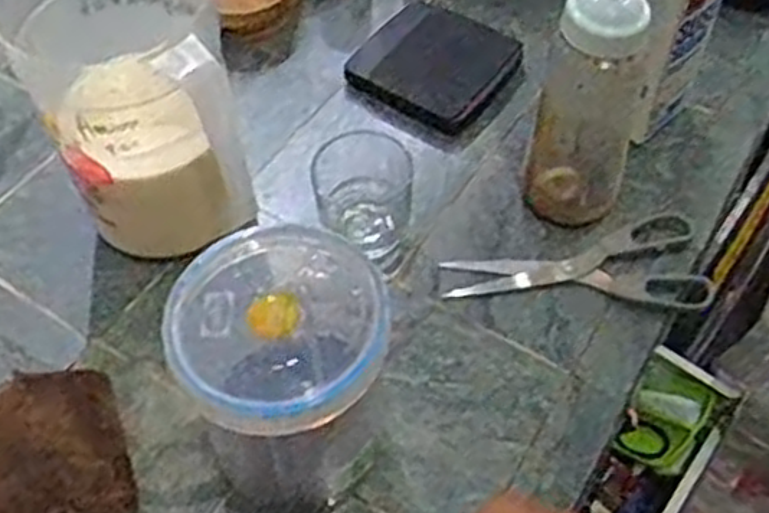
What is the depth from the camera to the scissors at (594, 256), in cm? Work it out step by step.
Opposite edges: (441, 295), (715, 293)
True size across the view ≈ 20.5 cm
Size in the image = √((715 − 441)² + (295 − 293)²) = 274 px
Focal length ≈ 940 px
Depth = focal length × true size ÷ size in the image = 940 × 20.5 ÷ 274 = 70.3 cm
